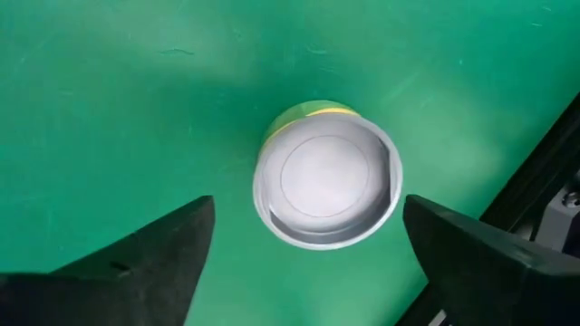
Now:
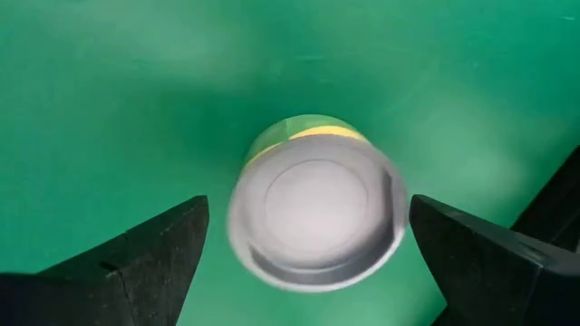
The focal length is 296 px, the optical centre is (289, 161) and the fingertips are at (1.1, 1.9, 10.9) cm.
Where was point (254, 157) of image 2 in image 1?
[273, 133]
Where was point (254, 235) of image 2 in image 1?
[273, 202]
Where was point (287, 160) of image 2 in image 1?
[301, 136]
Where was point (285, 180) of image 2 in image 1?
[299, 154]
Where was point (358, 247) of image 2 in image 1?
[359, 213]
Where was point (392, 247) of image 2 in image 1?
[389, 210]
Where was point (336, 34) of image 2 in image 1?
[341, 32]
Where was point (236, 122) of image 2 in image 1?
[256, 107]
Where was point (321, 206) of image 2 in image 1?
[329, 177]
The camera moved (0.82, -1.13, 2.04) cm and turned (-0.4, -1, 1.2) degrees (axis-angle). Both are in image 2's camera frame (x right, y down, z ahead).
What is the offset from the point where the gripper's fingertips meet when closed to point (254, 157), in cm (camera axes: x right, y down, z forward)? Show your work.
Match in image 1: (273, 133)
Lens distortion: small
Corrected for the turn = (273, 133) rotated by (0.4, 1, -1.2) degrees = (278, 131)
Shift in y = 131 - 157 = -26 px
Pixels from centre = 131 - 161 = -30 px
Depth = (focal length * move down - pixels from centre * move ahead) / shift = (296 * (-1.13) - (-30) * 2.04) / (-26) = (-334.48 - (-61.2)) / (-26) = -273.28 / (-26) = 10.5 cm
Right of the camera = (x - centre x) * depth / focal length = (254 - 289) * 10.5 / 296 = -1.2 cm
Down from the camera = (y - centre y) * depth / focal length = (157 - 161) * 10.5 / 296 = -0.1 cm
From the fingertips = (right, down, depth) - fingertips = (-1.2, -0.1, 10.5) - (1.1, 1.9, 10.9) = (-2.3, -2.0, -0.4) cm
Would closing now pinch that exact spot? no
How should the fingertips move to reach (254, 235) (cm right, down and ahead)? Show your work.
Match in image 1: (273, 202)
Lens distortion: small
Corrected for the turn = (273, 202) rotated by (0.4, 1, -1.2) degrees = (279, 200)
Shift in y = 200 - 235 = -35 px
Pixels from centre = 200 - 161 = 39 px
Depth = (focal length * move down - pixels from centre * move ahead) / shift = (296 * (-1.13) - 39 * 2.04) / (-35) = (-334.48 - 79.56) / (-35) = -414.04 / (-35) = 11.8 cm
Right of the camera = (x - centre x) * depth / focal length = (254 - 289) * 11.8 / 296 = -1.4 cm
Down from the camera = (y - centre y) * depth / focal length = (235 - 161) * 11.8 / 296 = 3.0 cm
From the fingertips = (right, down, depth) - fingertips = (-1.4, 3.0, 11.8) - (1.1, 1.9, 10.9) = (-2.5, 1.1, 0.9) cm
Would closing now pinch that exact spot? maybe
